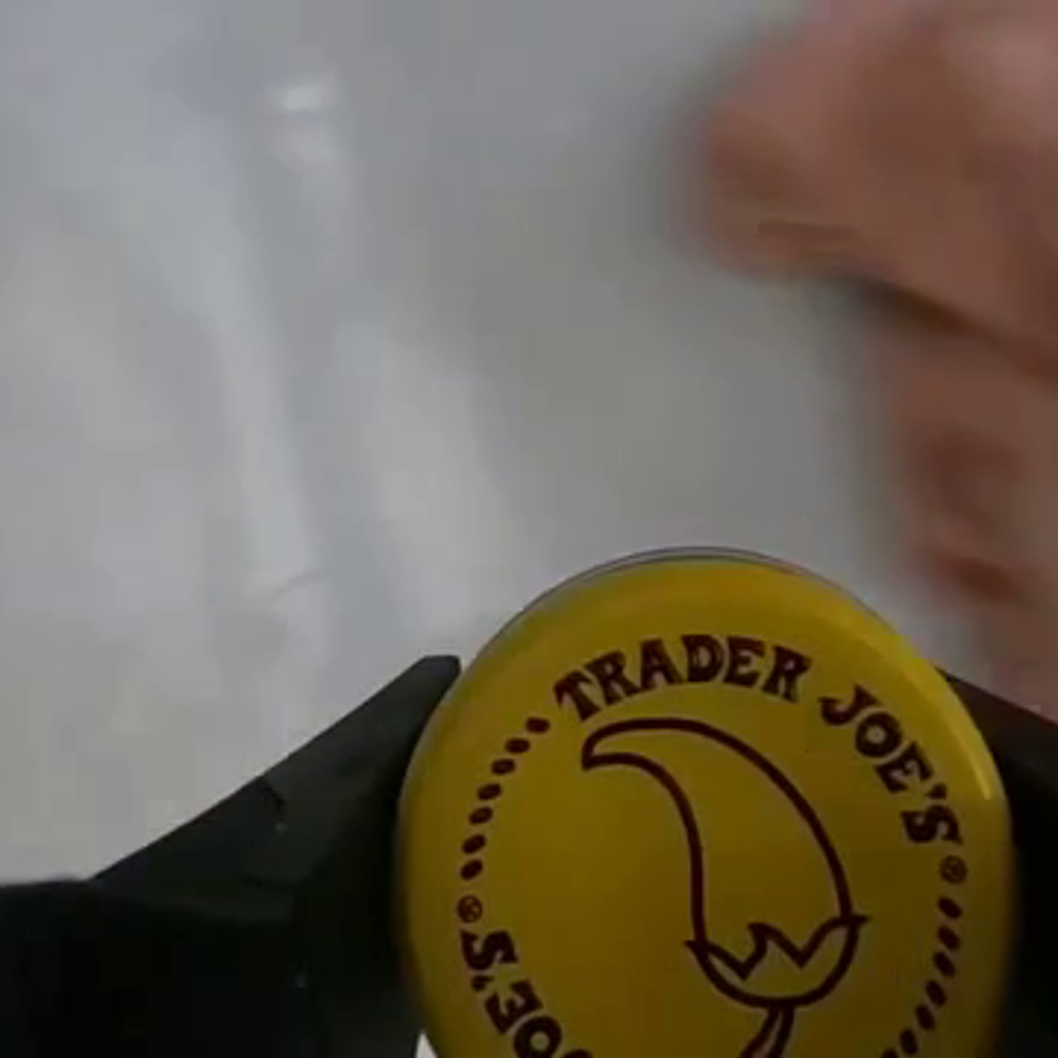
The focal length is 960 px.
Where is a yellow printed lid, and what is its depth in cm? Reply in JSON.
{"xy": [703, 868], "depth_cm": 7.1}
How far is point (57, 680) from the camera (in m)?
0.250
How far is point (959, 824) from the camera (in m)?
0.071
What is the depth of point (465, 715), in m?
0.073
